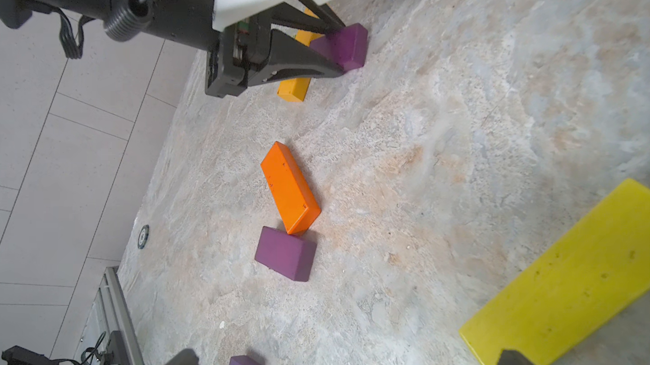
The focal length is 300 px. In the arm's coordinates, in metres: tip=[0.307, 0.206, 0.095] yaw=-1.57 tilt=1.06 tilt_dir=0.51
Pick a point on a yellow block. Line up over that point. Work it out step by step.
Yellow block: pixel (638, 236)
Going straight down, the gripper lands at: (458, 351)
Gap right in the image ≈ 0.080 m
Gap up in the image ≈ 0.040 m
Image right, in the arm's axes = (cos(yaw), sin(yaw)) = (cos(-1.57), sin(-1.57)) = (0.001, -1.000)
Image up, in the arm's axes = (-sin(yaw), cos(yaw)) = (1.000, 0.001)
Move = gap right · image right + gap up · image up = 0.080 · (0.001, -1.000) + 0.040 · (1.000, 0.001) = (0.040, -0.080) m
New position = tip + move = (0.307, 0.206) + (0.040, -0.080) = (0.347, 0.126) m
Distance to move = √(0.040² + (-0.080)²) = 0.089 m
Lined up before the move (within 0.02 m)? 0.089 ≥ 0.02, so no
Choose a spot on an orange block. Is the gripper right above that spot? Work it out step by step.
Orange block: pixel (299, 208)
Going straight down, the gripper lands at: (458, 351)
Gap right in the image ≈ -0.111 m
Gap up in the image ≈ 0.092 m
Image right, in the arm's axes = (cos(yaw), sin(yaw)) = (cos(-1.57), sin(-1.57)) = (0.001, -1.000)
Image up, in the arm's axes = (-sin(yaw), cos(yaw)) = (1.000, 0.001)
Move = gap right · image right + gap up · image up = -0.111 · (0.001, -1.000) + 0.092 · (1.000, 0.001) = (0.092, 0.111) m
New position = tip + move = (0.307, 0.206) + (0.092, 0.111) = (0.399, 0.317) m
Distance to move = √(0.092² + 0.111²) = 0.144 m
Lined up (within 0.02 m)? 0.144 ≥ 0.02, so no
